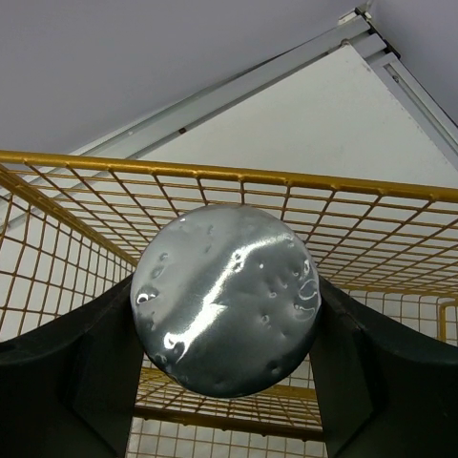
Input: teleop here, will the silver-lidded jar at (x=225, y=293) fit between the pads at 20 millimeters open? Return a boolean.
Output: false
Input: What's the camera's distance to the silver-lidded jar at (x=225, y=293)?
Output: 0.10 meters
